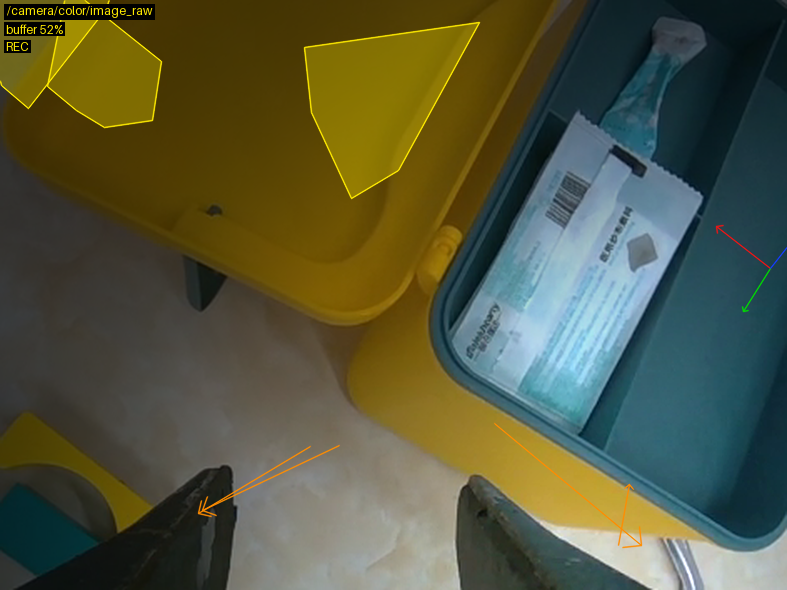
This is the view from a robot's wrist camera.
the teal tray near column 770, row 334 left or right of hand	right
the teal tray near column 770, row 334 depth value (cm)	30.0
